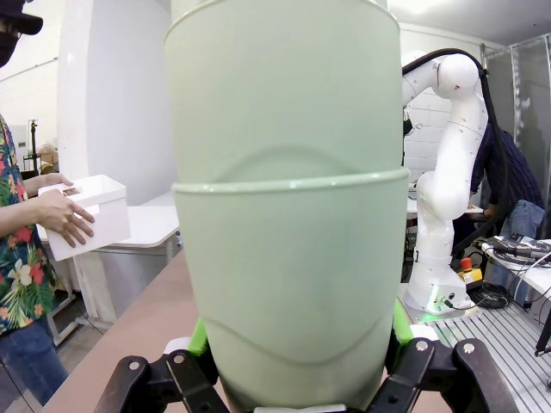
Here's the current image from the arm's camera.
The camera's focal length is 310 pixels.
The depth at point column 53, row 21 is 2.7 metres.
From point column 342, row 316 to point column 53, row 21 it is 4.5 metres.
Relative to the camera, point column 102, row 70 sits at a depth of 1.8 metres.
As for point column 84, row 145 and point column 338, row 394, the farther away is point column 84, row 145.
